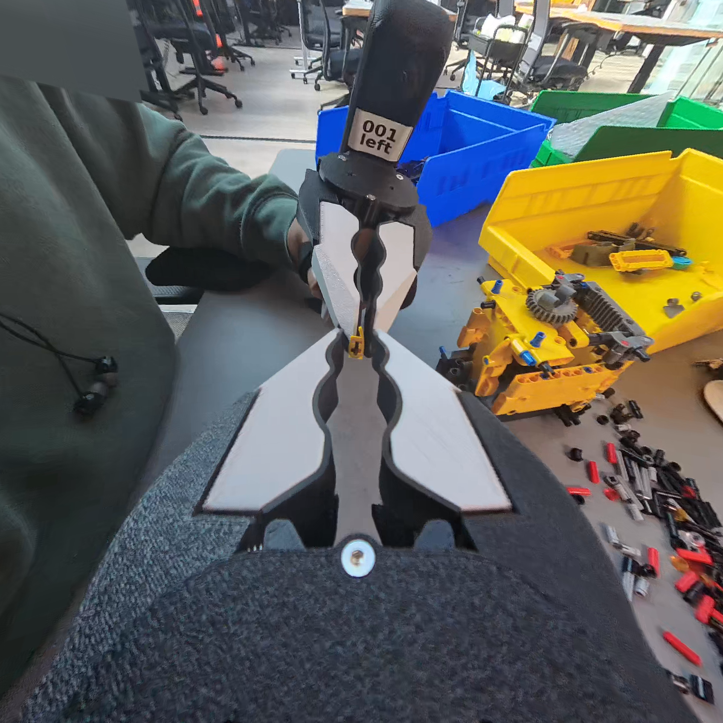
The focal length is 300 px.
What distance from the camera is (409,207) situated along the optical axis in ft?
0.68

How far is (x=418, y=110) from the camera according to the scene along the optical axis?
187 mm

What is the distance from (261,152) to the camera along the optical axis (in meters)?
2.41

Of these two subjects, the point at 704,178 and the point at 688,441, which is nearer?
the point at 688,441

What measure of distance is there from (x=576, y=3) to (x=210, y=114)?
171.95 inches

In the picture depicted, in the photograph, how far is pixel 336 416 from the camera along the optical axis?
0.25 m

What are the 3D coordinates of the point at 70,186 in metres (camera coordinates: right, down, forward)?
(-0.198, -0.120, 0.207)

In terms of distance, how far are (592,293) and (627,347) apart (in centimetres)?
5.3

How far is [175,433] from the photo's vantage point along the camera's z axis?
23.5cm

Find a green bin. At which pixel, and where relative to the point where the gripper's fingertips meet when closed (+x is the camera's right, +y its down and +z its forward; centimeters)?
[626,117], offset (37.8, -33.4, 28.0)

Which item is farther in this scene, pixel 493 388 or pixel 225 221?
pixel 225 221

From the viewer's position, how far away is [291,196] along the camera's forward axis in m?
0.30

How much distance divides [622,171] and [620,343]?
0.33 metres

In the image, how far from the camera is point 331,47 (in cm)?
266.1

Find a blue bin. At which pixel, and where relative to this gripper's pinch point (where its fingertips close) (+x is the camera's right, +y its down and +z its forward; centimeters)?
(469,156), offset (13.3, -23.7, 22.0)

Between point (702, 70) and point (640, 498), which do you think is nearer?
point (640, 498)

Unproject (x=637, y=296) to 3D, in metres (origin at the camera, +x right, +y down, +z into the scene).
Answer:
(0.323, -0.076, 0.354)

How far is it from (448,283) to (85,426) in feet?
1.16

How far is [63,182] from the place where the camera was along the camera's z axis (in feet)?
0.67
